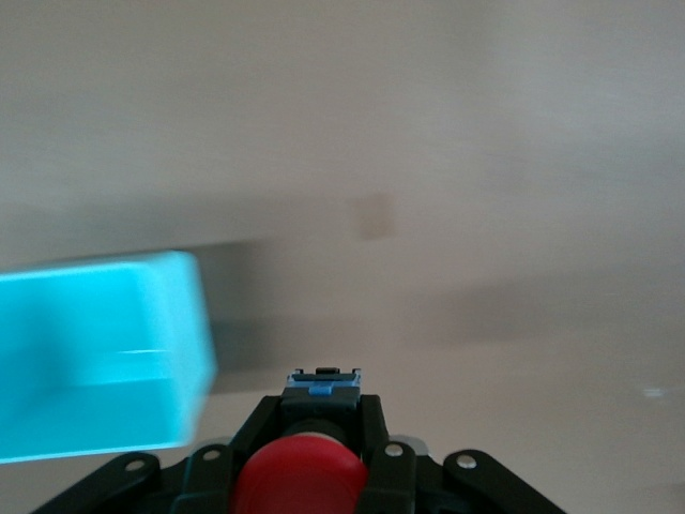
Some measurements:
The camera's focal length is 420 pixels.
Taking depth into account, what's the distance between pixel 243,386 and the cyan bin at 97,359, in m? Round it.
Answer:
0.11m
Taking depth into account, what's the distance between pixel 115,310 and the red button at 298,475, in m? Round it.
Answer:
0.24m
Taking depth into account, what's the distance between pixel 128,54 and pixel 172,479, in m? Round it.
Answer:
0.26m
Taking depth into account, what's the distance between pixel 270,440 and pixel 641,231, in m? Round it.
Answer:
0.28m
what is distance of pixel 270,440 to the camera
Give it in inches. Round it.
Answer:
6in
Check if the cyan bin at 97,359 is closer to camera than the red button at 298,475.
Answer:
no
